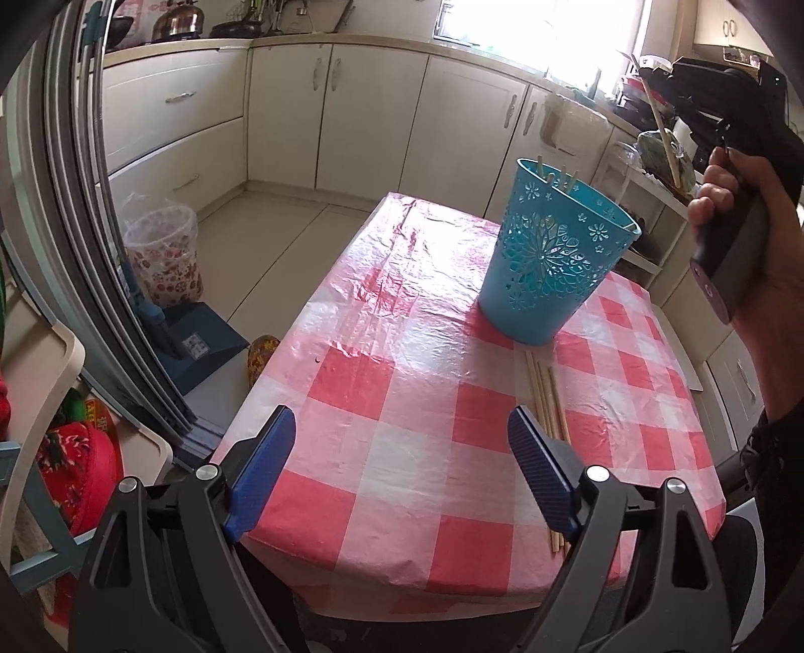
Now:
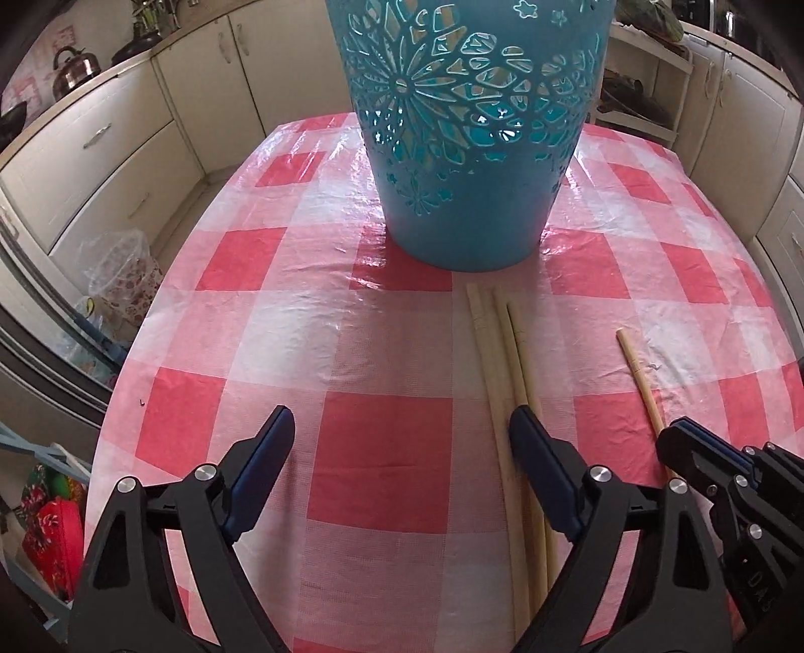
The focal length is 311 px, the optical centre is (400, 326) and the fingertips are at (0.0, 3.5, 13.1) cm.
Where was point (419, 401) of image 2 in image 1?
[500, 394]
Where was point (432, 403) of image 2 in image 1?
[506, 397]
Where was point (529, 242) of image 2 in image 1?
[553, 335]
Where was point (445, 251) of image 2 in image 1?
[517, 330]
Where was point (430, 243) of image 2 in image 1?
[511, 323]
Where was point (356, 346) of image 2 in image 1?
[470, 363]
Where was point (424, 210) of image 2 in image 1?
[518, 307]
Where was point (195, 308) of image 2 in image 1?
[358, 311]
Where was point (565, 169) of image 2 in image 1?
[581, 304]
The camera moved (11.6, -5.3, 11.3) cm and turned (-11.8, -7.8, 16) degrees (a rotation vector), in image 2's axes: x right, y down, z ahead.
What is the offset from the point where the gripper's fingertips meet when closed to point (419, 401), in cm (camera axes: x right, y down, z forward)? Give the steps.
Same point in image 1: (500, 394)
Lens distortion: too large to triangulate
Estimated depth ≈ 12.4 cm
Right of the camera = (x - centre x) × depth / focal length = (419 - 400) × 12.4 / 311 = 0.8 cm
Down from the camera = (y - centre y) × depth / focal length = (401 - 326) × 12.4 / 311 = 3.0 cm
From the fingertips = (right, down, depth) - fingertips = (0.8, 3.0, 12.4) - (0.0, 3.5, 13.1) = (0.8, -0.5, -0.7) cm
Between the fingers? yes
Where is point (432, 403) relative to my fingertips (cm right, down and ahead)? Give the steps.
Same point in image 1: (506, 397)
Lens distortion: too large to triangulate
Estimated depth ≈ 12.3 cm
Right of the camera = (x - centre x) × depth / focal length = (432 - 400) × 12.3 / 311 = 1.3 cm
Down from the camera = (y - centre y) × depth / focal length = (403 - 326) × 12.3 / 311 = 3.0 cm
From the fingertips = (right, down, depth) - fingertips = (1.3, 3.0, 12.3) - (0.0, 3.5, 13.1) = (1.3, -0.5, -0.8) cm
Between the fingers? yes
